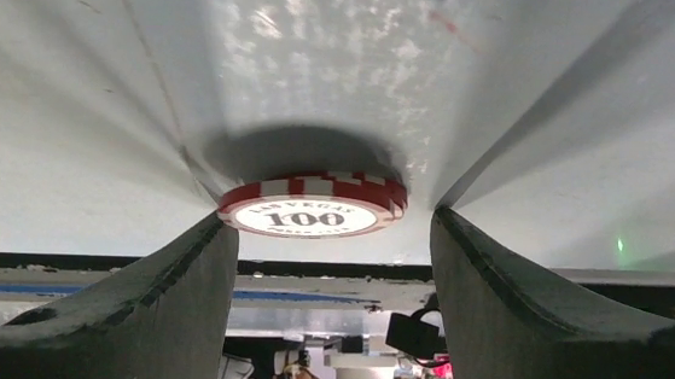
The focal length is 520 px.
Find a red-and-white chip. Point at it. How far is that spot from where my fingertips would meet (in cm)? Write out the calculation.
Where the fingertips would meet: pixel (331, 214), depth ~ 14.9 cm
Red-and-white chip: pixel (313, 208), depth ~ 11.3 cm
Ahead = object depth - fingertip depth = 11.3 - 14.9 = -3.6 cm
Right of the fingertips ~ -0.4 cm
Down from the fingertips ~ -0.6 cm
Straight-line distance = sqrt(ahead**2 + right**2 + down**2) = sqrt((-3.6)**2 + (-0.4)**2 + (-0.6)**2) = 3.7 cm
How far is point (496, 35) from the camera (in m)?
0.068
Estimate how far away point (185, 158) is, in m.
0.112
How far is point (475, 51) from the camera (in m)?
0.072
